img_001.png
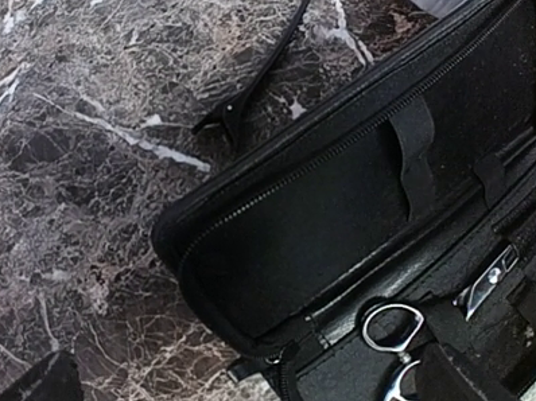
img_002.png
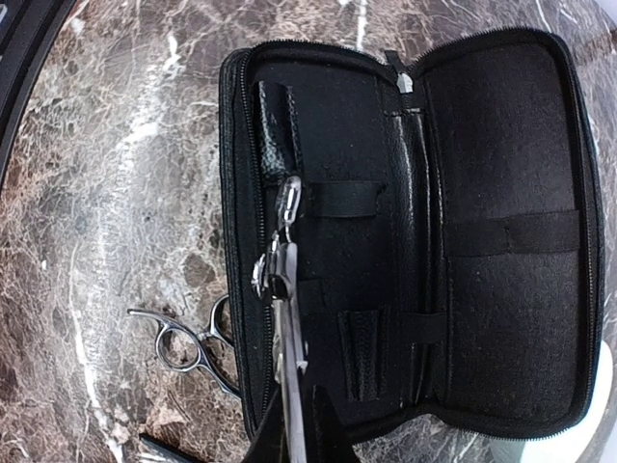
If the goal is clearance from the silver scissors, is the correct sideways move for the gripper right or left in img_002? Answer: right
